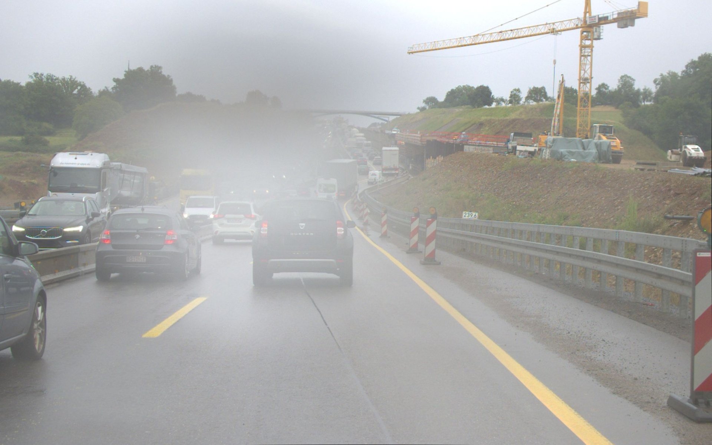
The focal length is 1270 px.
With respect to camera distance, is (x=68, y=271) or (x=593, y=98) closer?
(x=593, y=98)

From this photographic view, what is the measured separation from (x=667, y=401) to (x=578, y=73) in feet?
7.97

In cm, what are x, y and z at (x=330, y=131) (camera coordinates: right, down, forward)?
(-41, -148, 2185)

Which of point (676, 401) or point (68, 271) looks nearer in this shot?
point (676, 401)

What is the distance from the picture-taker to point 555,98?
368 inches

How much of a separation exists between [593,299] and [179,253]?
14.8 m

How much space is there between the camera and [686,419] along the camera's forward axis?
9059mm

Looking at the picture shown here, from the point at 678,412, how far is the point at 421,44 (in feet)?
107

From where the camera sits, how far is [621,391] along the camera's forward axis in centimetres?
918

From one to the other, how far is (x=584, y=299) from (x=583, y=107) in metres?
1.39

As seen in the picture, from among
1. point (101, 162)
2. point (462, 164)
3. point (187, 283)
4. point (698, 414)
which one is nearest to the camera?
point (698, 414)

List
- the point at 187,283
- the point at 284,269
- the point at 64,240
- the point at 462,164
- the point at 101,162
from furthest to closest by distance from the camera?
the point at 101,162
the point at 462,164
the point at 64,240
the point at 187,283
the point at 284,269

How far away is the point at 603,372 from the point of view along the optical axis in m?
9.14

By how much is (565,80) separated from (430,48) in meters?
32.0

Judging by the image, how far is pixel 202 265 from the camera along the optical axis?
23.3 m

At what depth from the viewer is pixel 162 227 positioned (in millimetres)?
23245

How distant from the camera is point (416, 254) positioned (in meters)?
33.2

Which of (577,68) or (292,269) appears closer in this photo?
(577,68)

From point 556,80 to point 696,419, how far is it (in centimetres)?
261

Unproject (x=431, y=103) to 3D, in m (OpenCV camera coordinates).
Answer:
(2.52, -3.67, 41.14)

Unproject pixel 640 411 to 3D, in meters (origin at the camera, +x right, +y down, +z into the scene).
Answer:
(2.06, 1.38, 9.15)

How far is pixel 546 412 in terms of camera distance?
30.2ft

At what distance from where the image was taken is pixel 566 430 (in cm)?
914
